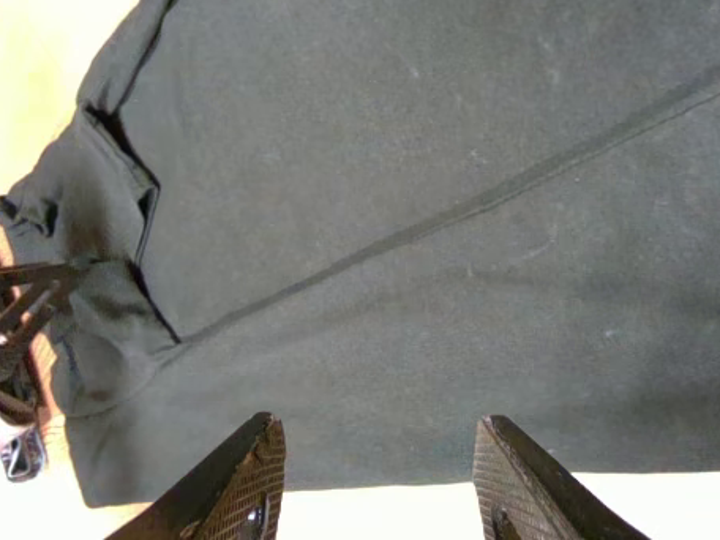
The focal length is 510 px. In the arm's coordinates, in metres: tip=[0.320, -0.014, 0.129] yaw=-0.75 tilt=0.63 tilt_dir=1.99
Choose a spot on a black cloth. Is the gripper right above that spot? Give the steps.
Black cloth: pixel (517, 209)
Where the gripper would land: (569, 285)
Gap right in the image ≈ -0.024 m
Gap up in the image ≈ 0.028 m
Image right, in the arm's axes = (cos(yaw), sin(yaw)) = (cos(-0.75), sin(-0.75)) = (0.732, -0.682)
Image up, in the arm's axes = (-sin(yaw), cos(yaw)) = (0.682, 0.732)
Move = gap right × image right + gap up × image up = -0.024 × (0.732, -0.682) + 0.028 × (0.682, 0.732) = (0.002, 0.037) m
Target = tip + move = (0.320, -0.014) + (0.002, 0.037) = (0.322, 0.023) m
Length of the move = √(0.002² + 0.037²) = 0.037 m
Lined up (within 0.02 m)? 0.037 ≥ 0.02, so no
